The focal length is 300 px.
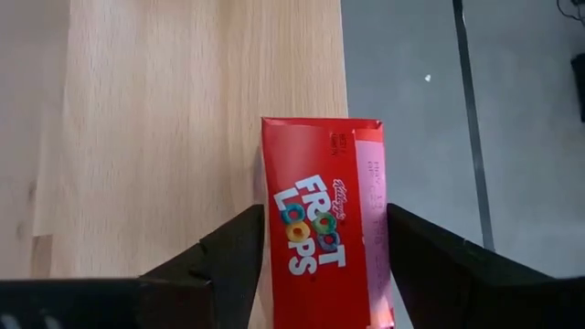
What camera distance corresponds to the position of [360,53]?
144.9 centimetres

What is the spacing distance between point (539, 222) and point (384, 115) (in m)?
1.156

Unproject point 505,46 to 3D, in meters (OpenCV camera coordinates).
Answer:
(1.291, -0.738, 1.827)

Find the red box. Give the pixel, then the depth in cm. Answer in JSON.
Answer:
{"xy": [311, 228], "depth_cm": 9.3}

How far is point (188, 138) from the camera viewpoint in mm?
201

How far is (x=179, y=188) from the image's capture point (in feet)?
0.639

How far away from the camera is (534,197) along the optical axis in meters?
1.707

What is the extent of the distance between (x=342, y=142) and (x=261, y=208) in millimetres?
35

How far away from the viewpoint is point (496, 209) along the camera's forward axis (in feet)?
5.244

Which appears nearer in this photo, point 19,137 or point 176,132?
point 176,132

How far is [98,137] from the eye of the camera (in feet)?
0.604

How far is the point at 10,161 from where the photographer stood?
0.287m

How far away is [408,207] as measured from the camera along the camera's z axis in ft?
4.613

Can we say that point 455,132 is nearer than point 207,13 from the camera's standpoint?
No

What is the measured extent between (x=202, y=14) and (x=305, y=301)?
21.1 cm

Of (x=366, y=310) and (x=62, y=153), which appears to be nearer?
(x=366, y=310)

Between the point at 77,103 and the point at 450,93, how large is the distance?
1.756 m

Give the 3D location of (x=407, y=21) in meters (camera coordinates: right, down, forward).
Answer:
(0.585, -0.771, 1.585)
